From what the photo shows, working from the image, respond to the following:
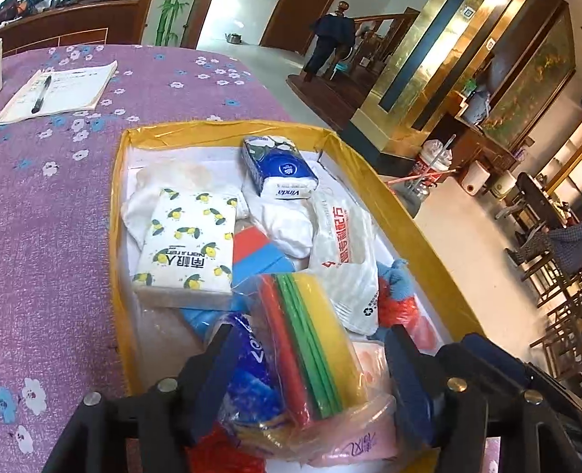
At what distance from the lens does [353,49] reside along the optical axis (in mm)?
2837

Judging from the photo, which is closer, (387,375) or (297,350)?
(297,350)

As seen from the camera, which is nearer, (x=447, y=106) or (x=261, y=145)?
(x=261, y=145)

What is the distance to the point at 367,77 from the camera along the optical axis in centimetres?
275.5

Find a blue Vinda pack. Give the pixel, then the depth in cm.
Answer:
[277,163], 24.1 cm

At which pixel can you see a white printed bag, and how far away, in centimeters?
(350,259), 19.4 centimeters

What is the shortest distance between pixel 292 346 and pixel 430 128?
232.2 centimetres

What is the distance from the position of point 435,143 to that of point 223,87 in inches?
83.06

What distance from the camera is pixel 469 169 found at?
285.9 cm

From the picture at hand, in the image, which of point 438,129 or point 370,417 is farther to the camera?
point 438,129

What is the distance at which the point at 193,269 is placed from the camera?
5.37 inches

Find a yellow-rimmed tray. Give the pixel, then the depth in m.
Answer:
(117, 200), 0.154 m

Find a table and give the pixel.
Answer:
[43, 222]

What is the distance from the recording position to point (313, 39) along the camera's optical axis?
4.026 m

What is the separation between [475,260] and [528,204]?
1828 mm

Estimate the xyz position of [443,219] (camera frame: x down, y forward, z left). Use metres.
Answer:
(-0.165, 2.178, -1.333)

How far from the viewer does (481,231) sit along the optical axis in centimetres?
242.8

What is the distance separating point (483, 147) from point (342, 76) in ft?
6.459

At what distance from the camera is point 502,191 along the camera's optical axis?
128.04 inches

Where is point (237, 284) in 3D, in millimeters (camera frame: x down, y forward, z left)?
(28, 163, 32)

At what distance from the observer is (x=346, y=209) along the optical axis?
230 millimetres

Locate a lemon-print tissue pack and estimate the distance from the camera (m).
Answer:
[187, 241], 0.145 m
